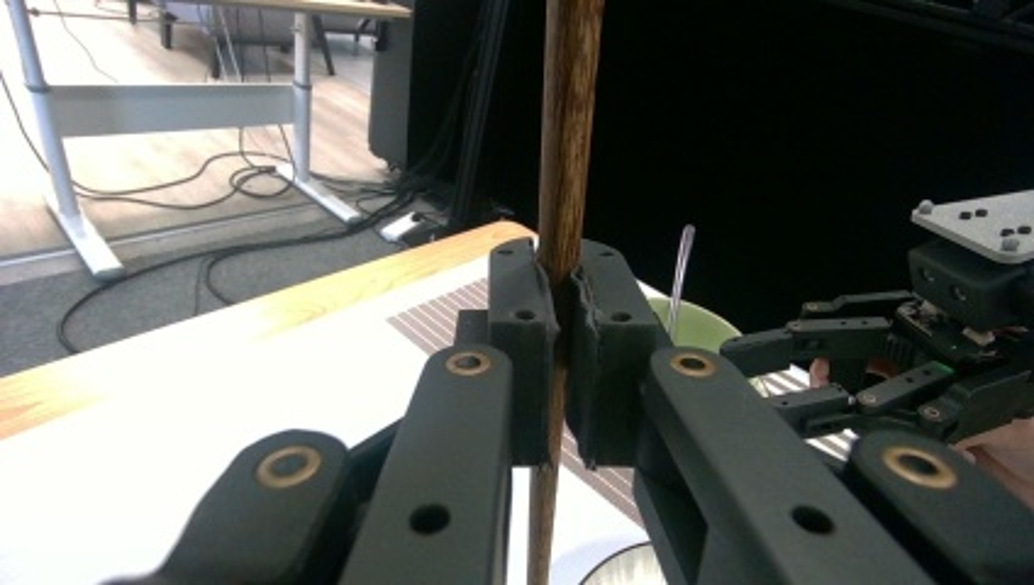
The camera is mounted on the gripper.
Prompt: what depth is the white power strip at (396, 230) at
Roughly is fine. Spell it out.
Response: Seventy-six inches

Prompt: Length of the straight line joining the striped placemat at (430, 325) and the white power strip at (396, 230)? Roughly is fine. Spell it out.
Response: Fifty-nine inches

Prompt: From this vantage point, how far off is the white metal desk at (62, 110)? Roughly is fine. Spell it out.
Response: Fifty-six inches

